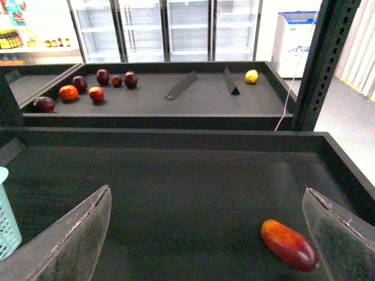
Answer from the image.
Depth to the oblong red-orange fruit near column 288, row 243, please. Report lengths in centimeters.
46.6
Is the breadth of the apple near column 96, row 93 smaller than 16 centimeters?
Yes.
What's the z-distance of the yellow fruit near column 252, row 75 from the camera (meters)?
1.276
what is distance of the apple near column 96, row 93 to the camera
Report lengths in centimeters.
115.4
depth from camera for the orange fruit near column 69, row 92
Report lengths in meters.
1.189
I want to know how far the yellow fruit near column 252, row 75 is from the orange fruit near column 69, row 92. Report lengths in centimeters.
97.3
